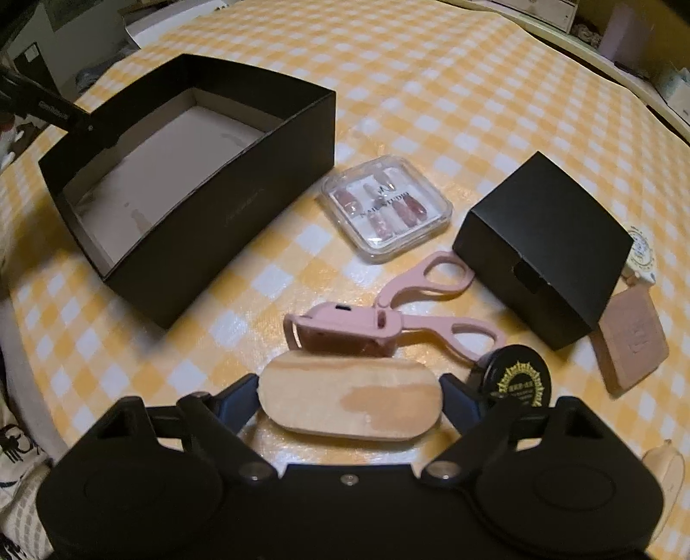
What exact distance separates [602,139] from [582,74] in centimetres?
17.7

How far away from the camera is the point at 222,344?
0.177m

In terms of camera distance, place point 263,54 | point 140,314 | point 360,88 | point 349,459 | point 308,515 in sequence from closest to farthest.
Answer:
point 308,515
point 349,459
point 140,314
point 360,88
point 263,54

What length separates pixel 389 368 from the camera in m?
0.149

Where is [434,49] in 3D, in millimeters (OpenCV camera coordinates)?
(100, -307, 297)

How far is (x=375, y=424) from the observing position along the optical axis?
138 millimetres

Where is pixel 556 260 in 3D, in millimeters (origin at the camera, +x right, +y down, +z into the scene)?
(115, -22, 155)

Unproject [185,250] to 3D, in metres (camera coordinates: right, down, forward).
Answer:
(-0.089, -0.026, 0.153)

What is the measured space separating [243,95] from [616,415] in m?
0.372

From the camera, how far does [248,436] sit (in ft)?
0.510

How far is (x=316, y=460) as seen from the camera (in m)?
0.152

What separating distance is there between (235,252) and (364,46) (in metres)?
0.310

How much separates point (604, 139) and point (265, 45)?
433 mm

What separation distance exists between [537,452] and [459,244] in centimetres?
15.3

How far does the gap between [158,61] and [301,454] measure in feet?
1.755

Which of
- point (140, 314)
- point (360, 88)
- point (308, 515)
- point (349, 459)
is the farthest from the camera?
point (360, 88)

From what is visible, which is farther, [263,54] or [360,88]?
[263,54]

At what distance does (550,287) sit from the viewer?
0.150 m

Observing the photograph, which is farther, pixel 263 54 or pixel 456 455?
pixel 263 54

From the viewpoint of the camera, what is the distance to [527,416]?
0.251 ft

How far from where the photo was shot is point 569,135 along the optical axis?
0.247 meters

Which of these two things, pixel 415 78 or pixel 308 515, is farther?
pixel 415 78

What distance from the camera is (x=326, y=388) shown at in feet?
0.472
